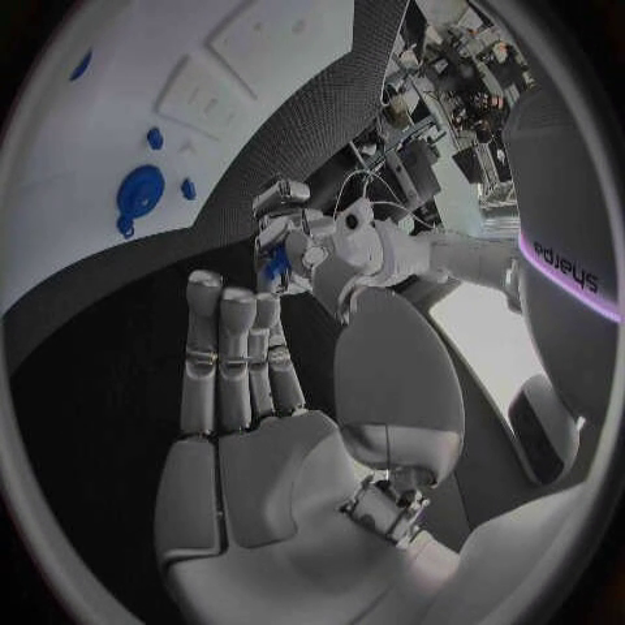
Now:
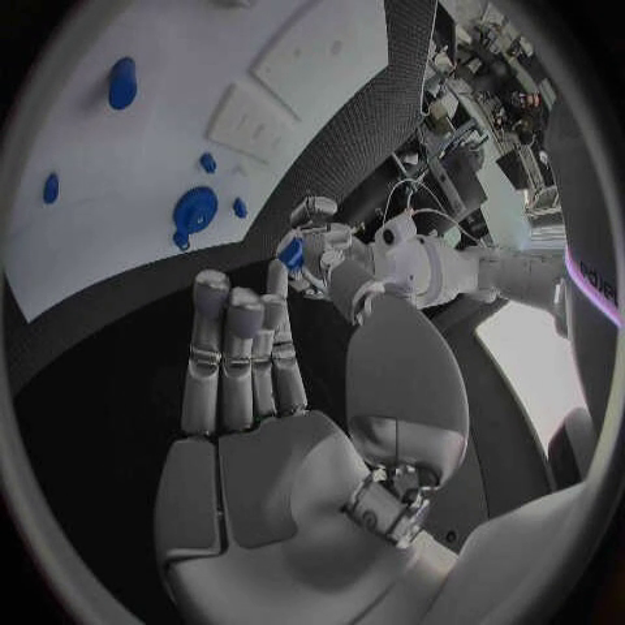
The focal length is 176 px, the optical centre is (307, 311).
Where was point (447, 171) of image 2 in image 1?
[403, 162]
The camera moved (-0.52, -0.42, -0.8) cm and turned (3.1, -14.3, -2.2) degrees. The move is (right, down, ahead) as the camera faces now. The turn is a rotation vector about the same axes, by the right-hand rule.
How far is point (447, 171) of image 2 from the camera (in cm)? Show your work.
In image 1: (403, 162)
Lens distortion: too large to triangulate
Estimated depth ≈ 72.4 cm
